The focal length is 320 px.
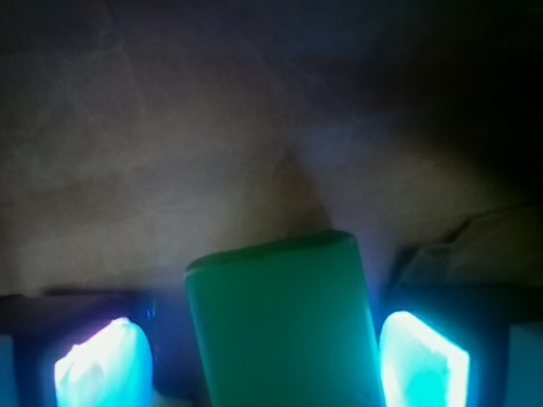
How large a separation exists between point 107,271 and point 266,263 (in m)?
0.046

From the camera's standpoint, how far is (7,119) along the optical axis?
75mm

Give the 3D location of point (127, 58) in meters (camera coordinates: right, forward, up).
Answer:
(-0.036, 0.076, 0.037)

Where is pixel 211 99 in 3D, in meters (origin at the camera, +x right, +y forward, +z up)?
(-0.015, 0.077, 0.026)

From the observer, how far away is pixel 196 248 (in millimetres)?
79

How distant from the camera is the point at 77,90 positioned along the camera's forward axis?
76mm

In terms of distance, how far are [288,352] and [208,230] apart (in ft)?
0.113

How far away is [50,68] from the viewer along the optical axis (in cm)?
7.5

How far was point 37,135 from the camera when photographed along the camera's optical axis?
7.6cm

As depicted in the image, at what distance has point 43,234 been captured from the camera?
0.253ft

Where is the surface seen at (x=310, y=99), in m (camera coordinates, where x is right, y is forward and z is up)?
(0.010, 0.078, 0.026)

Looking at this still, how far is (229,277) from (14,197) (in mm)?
65

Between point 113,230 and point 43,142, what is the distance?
0.030m

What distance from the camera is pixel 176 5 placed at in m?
0.076

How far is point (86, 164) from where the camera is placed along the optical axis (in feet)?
0.252

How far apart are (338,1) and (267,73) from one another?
26mm

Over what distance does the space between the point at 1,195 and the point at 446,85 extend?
0.120m

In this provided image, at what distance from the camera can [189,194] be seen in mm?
78
